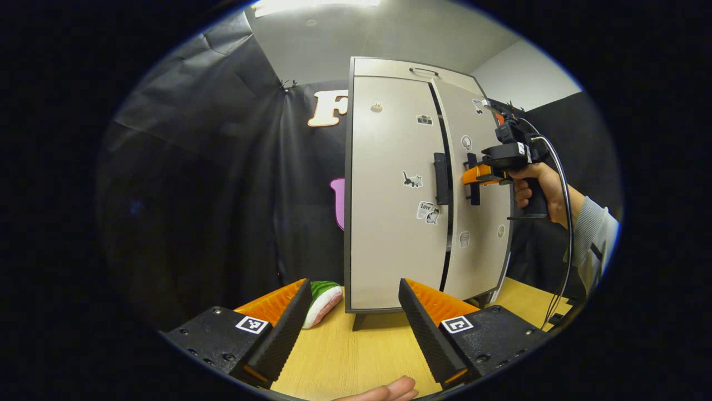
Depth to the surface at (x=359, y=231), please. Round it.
About 43 centimeters.
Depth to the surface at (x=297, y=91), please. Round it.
About 88 centimeters.
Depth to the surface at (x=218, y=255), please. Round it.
About 45 centimeters.
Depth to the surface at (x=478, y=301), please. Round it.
About 47 centimeters.
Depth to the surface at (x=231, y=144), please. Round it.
About 49 centimeters.
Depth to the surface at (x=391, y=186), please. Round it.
About 42 centimeters.
